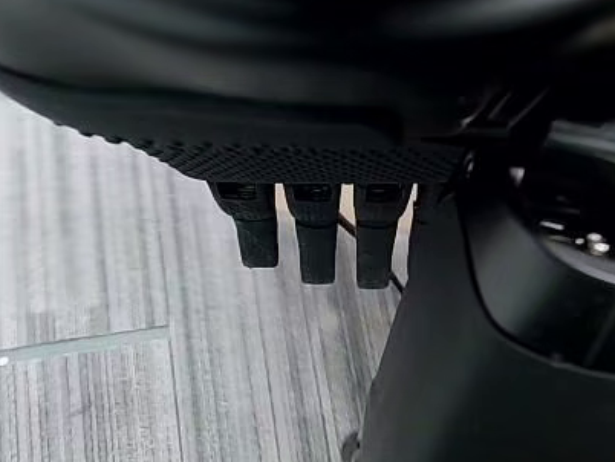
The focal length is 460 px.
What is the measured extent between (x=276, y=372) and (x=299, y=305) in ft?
0.290

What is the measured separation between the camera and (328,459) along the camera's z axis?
21.44 inches

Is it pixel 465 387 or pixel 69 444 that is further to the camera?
pixel 69 444

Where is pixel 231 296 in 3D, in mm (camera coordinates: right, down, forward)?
(-96, 84, 603)

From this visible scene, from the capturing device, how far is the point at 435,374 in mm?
70

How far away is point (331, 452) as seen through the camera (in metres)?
0.547

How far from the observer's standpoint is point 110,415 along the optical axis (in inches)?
22.26

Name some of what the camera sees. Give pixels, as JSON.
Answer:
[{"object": "grey carpet", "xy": [28, 380]}]

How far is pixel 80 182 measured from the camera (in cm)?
64.8

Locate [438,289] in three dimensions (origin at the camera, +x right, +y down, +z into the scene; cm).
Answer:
(2.0, 0.9, 7.0)

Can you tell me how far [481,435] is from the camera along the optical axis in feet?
0.214

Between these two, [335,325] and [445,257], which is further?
[335,325]

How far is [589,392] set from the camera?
0.056 meters

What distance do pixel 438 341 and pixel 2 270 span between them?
0.674m

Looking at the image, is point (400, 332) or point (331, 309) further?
point (331, 309)

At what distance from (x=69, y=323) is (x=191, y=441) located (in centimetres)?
20.8

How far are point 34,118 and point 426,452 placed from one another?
2.425 ft

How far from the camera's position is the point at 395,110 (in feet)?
0.203
